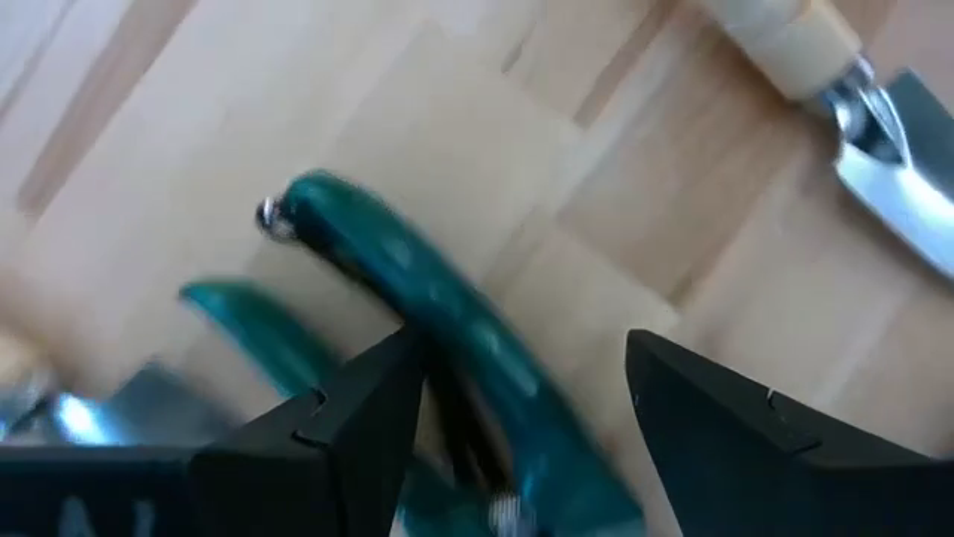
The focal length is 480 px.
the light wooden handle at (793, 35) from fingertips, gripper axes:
Right 0.052 m, then up 0.067 m, then forward 0.009 m
